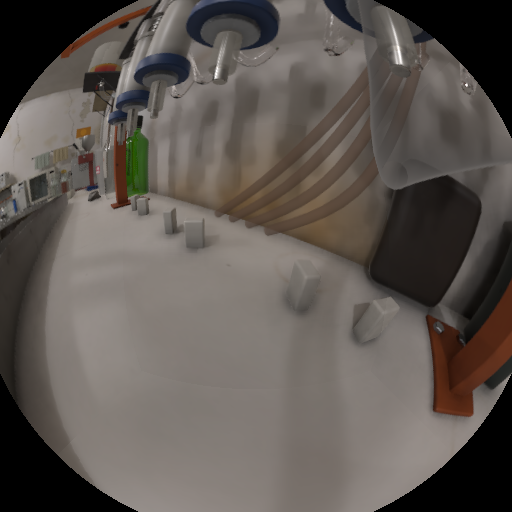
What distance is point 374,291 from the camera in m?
0.133

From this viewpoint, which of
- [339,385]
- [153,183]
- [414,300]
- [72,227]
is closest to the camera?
[339,385]

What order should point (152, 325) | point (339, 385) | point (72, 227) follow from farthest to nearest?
1. point (72, 227)
2. point (152, 325)
3. point (339, 385)

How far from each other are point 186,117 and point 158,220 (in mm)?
238

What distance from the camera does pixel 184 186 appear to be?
32.8 cm

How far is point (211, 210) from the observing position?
11.49 inches

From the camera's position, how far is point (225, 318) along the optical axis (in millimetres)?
98

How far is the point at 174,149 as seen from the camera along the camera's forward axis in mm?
309

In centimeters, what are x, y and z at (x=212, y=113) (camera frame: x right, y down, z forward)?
(-7.6, -24.9, 21.6)

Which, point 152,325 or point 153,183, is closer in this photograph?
point 152,325

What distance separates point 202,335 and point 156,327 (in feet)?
0.095

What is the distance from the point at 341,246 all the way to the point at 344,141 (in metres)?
0.123

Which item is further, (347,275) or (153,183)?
(153,183)

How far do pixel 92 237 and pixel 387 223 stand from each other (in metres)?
0.359

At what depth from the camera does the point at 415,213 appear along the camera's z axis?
0.093m

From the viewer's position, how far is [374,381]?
0.196 ft

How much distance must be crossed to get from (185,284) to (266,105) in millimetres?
238

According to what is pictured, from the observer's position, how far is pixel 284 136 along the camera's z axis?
6.82 inches

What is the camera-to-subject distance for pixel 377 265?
0.133 meters

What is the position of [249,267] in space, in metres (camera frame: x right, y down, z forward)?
(-0.006, 0.010, 0.149)

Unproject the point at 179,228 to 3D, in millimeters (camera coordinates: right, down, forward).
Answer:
(-102, -37, 209)

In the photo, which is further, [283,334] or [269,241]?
[269,241]

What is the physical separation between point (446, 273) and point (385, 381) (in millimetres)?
117
